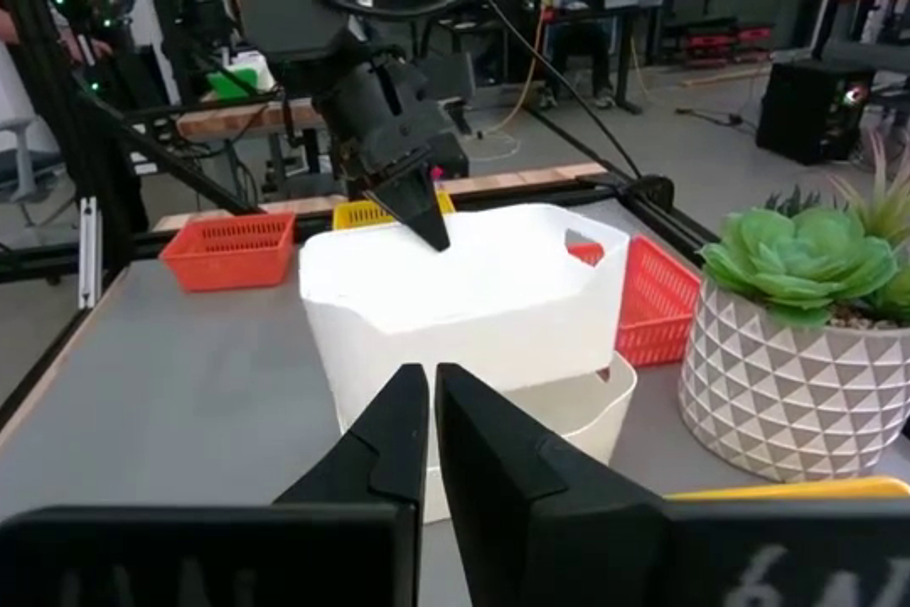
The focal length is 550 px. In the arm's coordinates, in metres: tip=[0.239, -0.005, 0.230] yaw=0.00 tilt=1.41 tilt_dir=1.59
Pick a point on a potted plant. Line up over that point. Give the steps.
Potted plant: at (806, 368)
Going straight down, the gripper lands: below the picture
Gap right in the picture ≈ 0.215 m
Gap up in the picture ≈ 0.169 m
Picture right, in the arm's axes = (cos(yaw), sin(yaw)) = (cos(0.00), sin(0.00)) = (1.000, 0.000)
Picture up, in the arm's axes = (-sin(yaw), cos(yaw)) = (0.000, 1.000)
Move = gap right × picture right + gap up × picture up = 0.215 × (1.000, 0.000) + 0.169 × (0.000, 1.000) = (0.215, 0.169) m
New position = tip + move = (0.239, -0.005) + (0.215, 0.169) = (0.454, 0.164) m
Length of the move = √(0.215² + 0.169²) = 0.273 m
Lined up before moving (within 0.02 m)? 0.273 ≥ 0.02, so no
